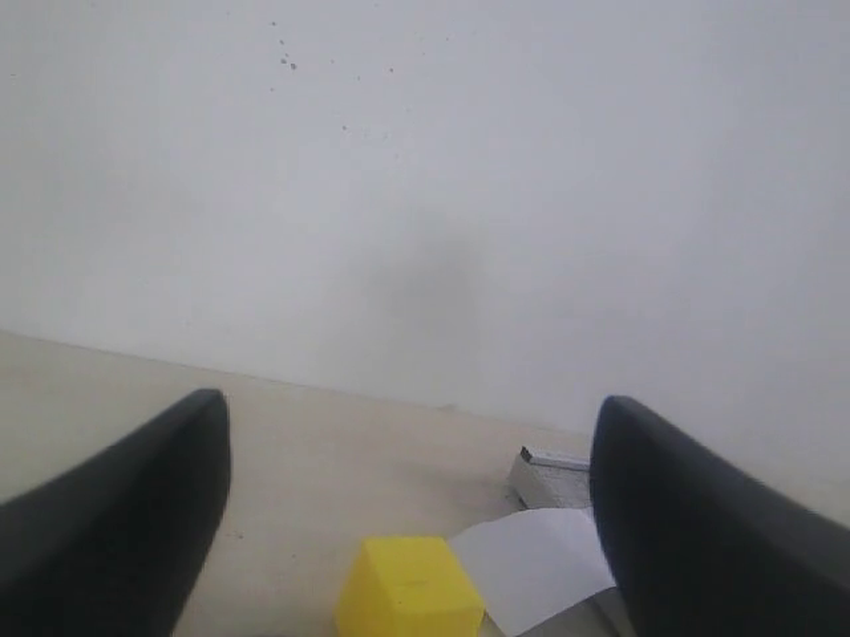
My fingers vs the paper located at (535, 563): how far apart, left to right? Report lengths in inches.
right: 4 inches
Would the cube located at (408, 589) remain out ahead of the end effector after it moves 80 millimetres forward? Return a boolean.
true
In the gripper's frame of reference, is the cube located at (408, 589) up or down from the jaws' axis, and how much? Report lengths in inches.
down: 9 inches
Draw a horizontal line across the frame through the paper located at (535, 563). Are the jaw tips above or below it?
above
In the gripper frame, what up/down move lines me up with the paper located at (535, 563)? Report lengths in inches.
down: 12 inches
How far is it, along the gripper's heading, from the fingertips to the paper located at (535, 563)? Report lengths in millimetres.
290 millimetres
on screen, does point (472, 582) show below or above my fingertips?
below
